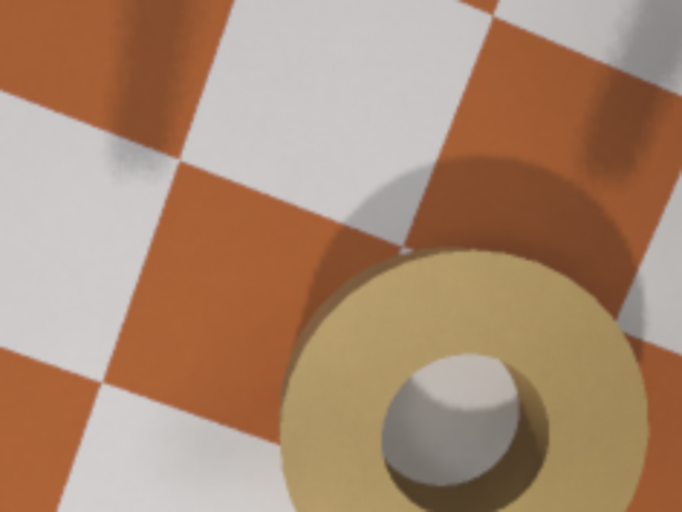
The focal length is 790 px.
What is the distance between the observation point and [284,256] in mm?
161

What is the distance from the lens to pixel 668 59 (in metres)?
0.165

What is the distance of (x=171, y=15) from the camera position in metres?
0.157

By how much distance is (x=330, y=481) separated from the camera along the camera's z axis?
144 millimetres

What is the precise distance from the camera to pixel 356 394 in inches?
5.66

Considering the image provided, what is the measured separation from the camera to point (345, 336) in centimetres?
14.3

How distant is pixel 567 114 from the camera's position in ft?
0.538

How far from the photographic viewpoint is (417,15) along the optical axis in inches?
6.32
